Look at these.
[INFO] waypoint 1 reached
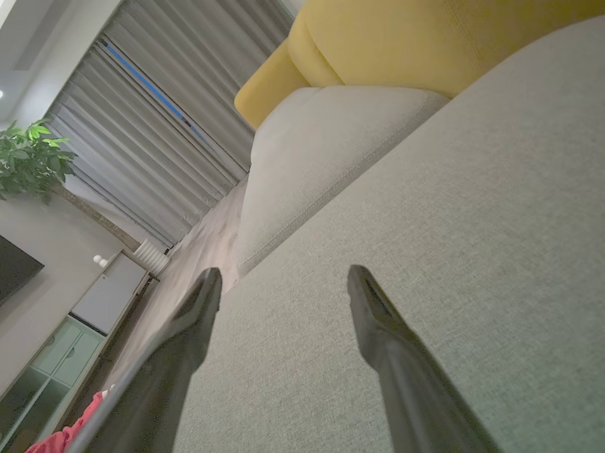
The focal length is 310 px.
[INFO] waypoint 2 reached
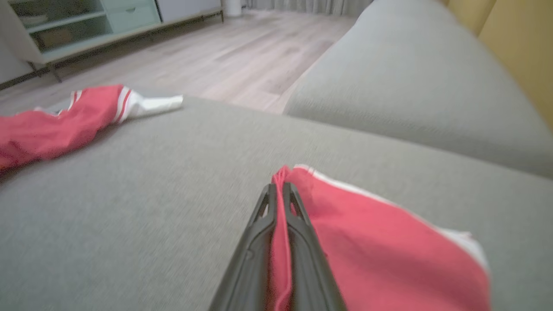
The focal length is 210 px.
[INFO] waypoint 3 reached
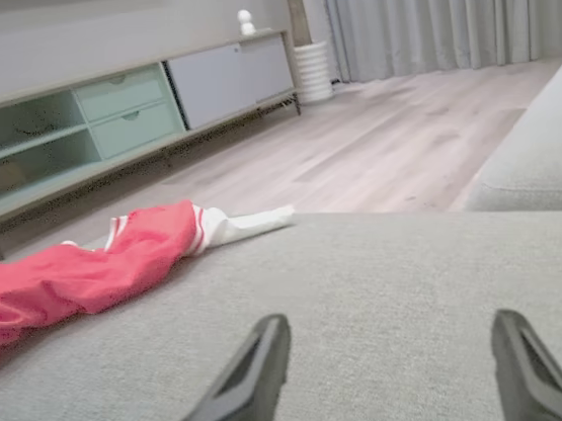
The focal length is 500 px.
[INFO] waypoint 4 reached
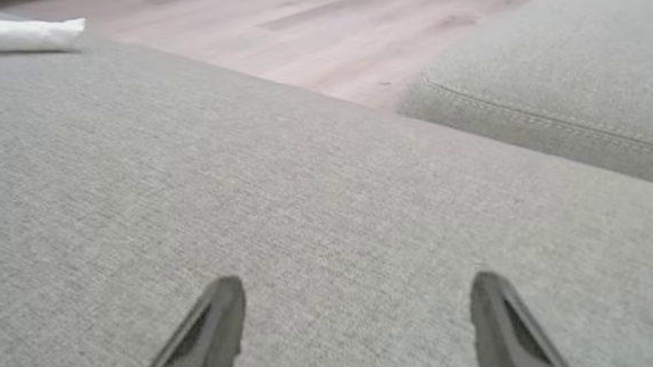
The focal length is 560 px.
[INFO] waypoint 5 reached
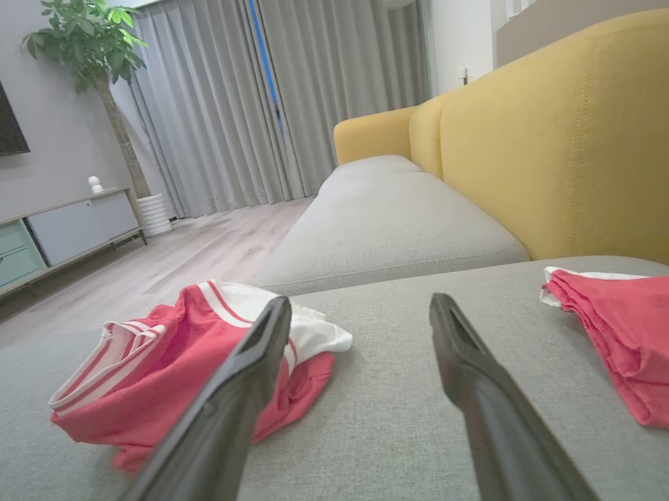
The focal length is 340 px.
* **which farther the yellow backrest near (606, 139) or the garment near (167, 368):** The yellow backrest
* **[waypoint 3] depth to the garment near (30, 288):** 1.3 ft
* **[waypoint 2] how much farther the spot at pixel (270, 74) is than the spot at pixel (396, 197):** 4.0 ft
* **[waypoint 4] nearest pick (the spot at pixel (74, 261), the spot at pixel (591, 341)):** The spot at pixel (591, 341)
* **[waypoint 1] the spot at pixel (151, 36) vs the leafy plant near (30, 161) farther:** The spot at pixel (151, 36)
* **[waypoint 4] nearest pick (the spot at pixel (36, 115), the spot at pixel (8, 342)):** The spot at pixel (8, 342)
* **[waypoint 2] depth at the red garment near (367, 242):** 0.4 ft
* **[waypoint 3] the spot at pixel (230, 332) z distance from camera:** 1.1 ft
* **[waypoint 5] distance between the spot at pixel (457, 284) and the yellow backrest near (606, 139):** 1.1 ft
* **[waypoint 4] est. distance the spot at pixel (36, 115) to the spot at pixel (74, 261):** 0.4 ft
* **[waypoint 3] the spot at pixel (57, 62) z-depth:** 8.4 ft
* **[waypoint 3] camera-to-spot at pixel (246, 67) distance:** 9.5 ft
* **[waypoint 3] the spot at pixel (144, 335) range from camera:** 1.2 ft
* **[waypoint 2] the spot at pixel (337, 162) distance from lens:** 0.8 ft
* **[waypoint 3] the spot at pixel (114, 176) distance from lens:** 9.2 ft
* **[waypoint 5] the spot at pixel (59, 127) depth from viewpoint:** 9.3 ft
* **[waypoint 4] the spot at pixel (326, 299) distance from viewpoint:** 0.5 ft
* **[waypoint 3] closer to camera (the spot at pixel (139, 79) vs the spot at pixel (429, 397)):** The spot at pixel (429, 397)
